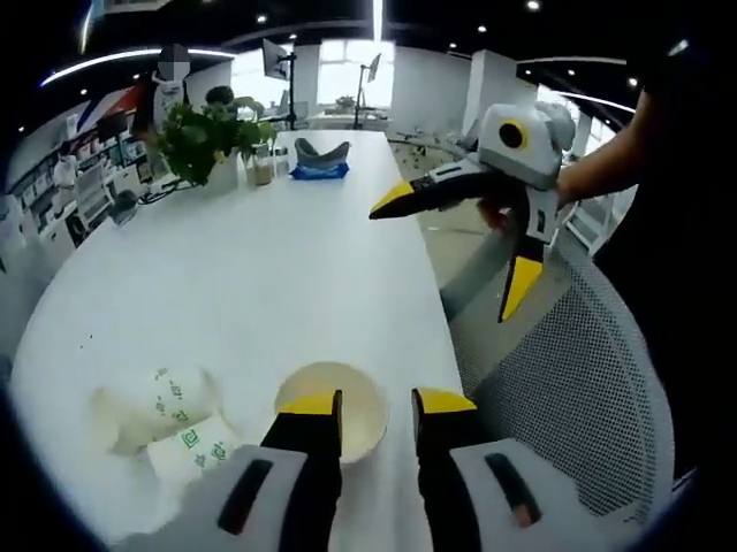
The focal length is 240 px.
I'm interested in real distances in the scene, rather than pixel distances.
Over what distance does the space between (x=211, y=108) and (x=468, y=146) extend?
11.108ft

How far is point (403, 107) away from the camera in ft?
14.23

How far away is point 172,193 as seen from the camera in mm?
630

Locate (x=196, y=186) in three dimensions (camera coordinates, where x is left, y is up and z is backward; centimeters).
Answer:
(63.6, 31.8, -66.1)

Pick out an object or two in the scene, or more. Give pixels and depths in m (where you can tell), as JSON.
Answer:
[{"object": "potted plant", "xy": [207, 132], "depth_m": 0.439}, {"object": "blue cloth", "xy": [319, 174], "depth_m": 0.670}, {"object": "grey mesh chair", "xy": [576, 380]}]

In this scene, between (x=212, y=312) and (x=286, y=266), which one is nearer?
(x=212, y=312)

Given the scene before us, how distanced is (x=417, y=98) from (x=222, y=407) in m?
5.74

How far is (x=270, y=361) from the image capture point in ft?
0.81

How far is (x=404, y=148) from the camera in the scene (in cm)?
455.0

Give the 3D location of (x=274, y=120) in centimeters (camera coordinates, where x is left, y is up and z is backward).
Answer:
(84.0, 131.8, -163.6)

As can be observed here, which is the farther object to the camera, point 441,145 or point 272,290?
point 441,145

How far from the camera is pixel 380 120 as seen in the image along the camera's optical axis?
2846mm

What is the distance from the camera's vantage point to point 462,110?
4.26 metres

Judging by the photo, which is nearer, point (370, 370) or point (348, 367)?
point (348, 367)

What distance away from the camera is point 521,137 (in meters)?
0.15

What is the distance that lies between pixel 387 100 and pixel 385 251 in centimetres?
537.7

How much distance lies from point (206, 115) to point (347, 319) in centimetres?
67.0

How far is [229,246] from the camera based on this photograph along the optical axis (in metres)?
0.40
